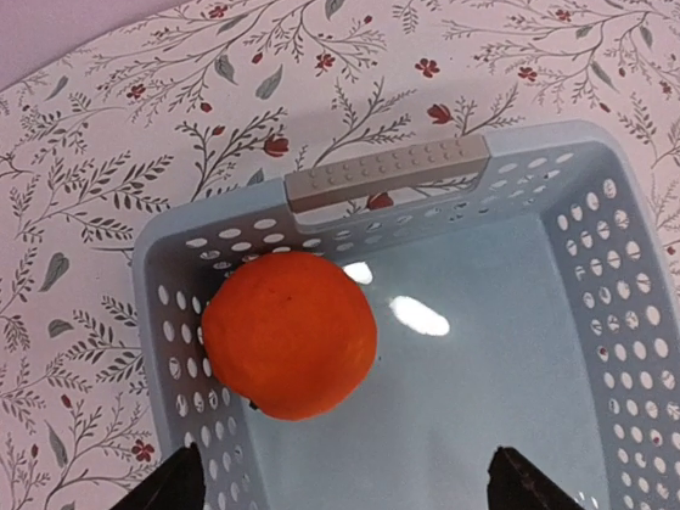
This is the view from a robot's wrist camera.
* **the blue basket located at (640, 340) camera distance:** 15.3cm.
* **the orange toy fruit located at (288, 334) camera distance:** 15.2cm.
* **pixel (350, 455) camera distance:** 19.9cm.
